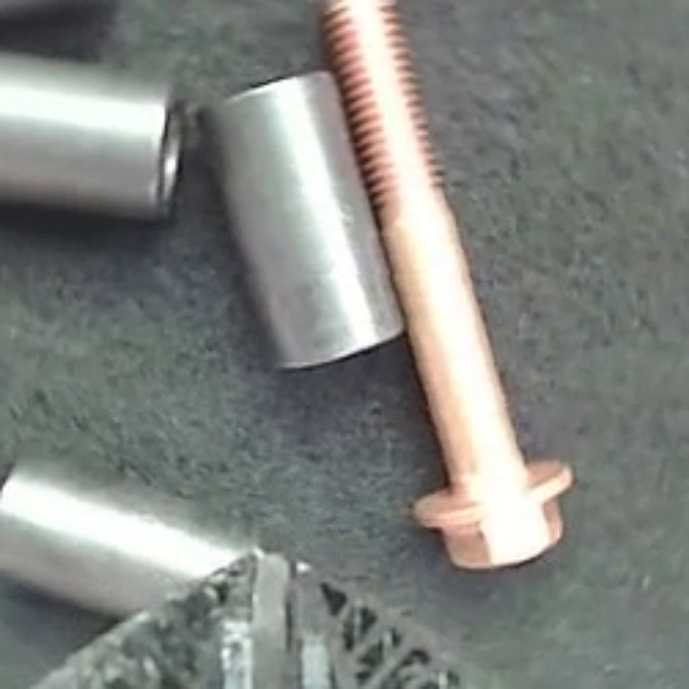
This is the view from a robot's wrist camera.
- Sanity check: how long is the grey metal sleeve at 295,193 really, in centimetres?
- roughly 3.4 centimetres
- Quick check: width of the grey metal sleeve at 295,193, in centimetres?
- roughly 1.8 centimetres
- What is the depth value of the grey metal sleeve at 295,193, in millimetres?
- roughly 154 millimetres
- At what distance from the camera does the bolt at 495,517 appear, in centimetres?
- roughly 16.1 centimetres
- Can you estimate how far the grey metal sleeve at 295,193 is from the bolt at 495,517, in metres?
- roughly 0.049 metres
